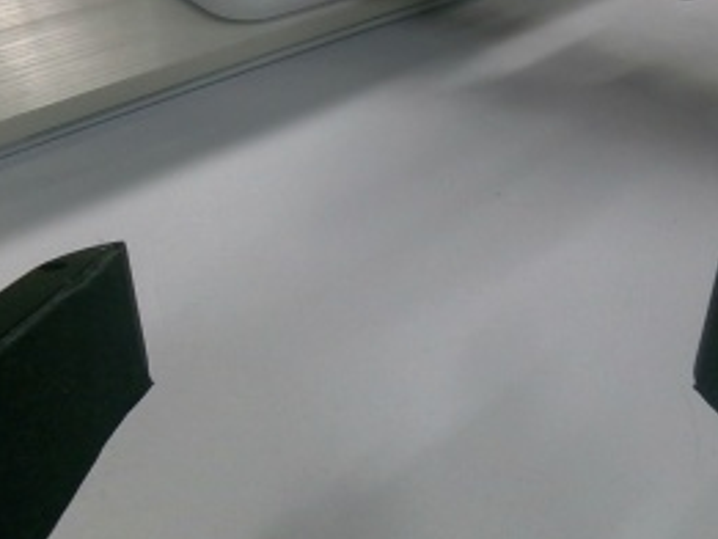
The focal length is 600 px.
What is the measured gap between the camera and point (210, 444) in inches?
6.00

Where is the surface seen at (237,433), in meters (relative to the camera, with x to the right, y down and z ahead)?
(-0.031, 0.042, 0.154)

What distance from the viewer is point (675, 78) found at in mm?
281

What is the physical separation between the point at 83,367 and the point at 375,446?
90mm

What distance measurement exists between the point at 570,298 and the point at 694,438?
5.4cm

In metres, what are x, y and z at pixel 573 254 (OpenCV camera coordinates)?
(0.073, -0.005, 0.201)

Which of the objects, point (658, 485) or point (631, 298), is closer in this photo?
point (658, 485)

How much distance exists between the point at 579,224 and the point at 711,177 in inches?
2.66

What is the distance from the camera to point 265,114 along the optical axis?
25.1 cm

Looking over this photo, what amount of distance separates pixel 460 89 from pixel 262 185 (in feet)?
0.352

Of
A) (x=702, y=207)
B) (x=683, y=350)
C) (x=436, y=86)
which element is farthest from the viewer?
(x=436, y=86)

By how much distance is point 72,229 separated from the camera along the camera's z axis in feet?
0.666

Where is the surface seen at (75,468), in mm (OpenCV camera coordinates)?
(-36, 26, 77)

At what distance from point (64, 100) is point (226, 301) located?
0.355ft

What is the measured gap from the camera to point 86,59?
0.246 m

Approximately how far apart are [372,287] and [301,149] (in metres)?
0.075

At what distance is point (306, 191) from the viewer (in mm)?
220

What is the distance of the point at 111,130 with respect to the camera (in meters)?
0.240

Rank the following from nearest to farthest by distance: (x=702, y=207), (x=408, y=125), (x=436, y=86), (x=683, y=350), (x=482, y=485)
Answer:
(x=482, y=485), (x=683, y=350), (x=702, y=207), (x=408, y=125), (x=436, y=86)

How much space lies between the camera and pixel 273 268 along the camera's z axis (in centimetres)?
19.4

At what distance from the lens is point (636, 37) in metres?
0.307

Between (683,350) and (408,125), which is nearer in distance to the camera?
(683,350)

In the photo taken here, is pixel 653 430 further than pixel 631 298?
No
